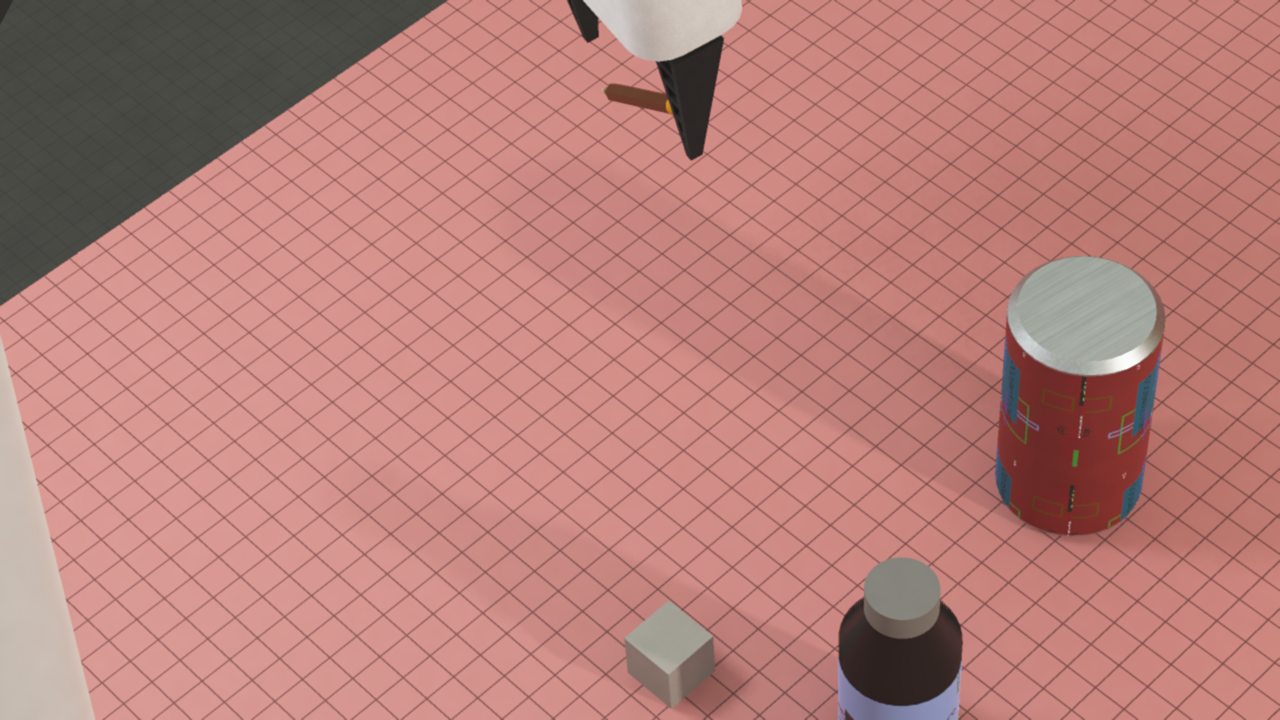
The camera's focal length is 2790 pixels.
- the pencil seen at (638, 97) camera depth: 121.1 cm
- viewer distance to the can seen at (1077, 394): 116.5 cm
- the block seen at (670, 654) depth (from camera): 118.6 cm
